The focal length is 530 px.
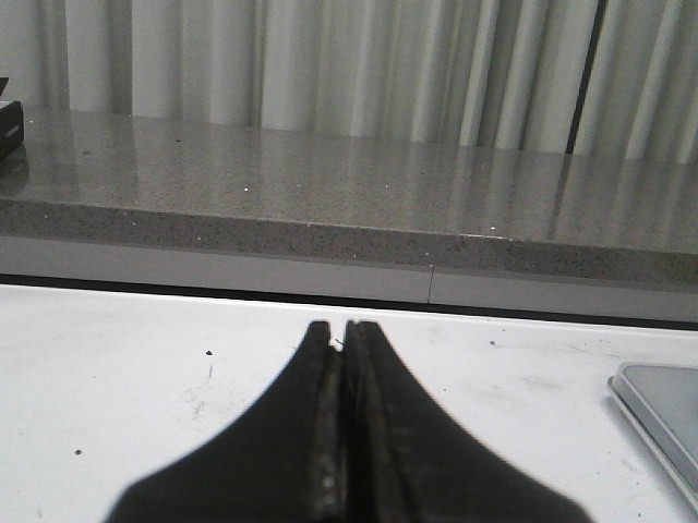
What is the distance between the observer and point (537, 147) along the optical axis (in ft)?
3.92

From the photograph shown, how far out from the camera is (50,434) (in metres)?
0.38

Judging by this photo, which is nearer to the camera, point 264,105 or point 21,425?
point 21,425

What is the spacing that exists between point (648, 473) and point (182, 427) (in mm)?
340

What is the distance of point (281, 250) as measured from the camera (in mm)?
580

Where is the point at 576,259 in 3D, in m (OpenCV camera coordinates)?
(0.244, 0.024, 0.580)

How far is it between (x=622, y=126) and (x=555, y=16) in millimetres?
283

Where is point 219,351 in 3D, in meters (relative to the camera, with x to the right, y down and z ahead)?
(-0.120, 0.105, 0.493)

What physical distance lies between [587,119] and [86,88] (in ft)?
3.43

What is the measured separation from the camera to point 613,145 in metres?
1.20

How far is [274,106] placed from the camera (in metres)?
1.12

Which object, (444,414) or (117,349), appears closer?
(444,414)

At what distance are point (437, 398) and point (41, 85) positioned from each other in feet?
3.46

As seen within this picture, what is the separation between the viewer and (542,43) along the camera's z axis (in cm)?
112.9

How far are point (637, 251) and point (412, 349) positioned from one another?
0.881ft

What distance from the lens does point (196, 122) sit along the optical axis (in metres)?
1.12

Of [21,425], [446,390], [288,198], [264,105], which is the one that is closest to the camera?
[21,425]

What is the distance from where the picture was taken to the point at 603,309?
617 mm

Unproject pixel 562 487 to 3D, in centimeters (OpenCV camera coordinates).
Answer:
(14.5, 17.2, 37.0)

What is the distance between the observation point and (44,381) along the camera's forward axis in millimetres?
430

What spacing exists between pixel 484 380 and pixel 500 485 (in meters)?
0.45

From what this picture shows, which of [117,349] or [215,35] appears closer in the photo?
[117,349]

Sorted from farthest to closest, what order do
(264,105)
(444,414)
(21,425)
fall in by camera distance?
(264,105)
(21,425)
(444,414)
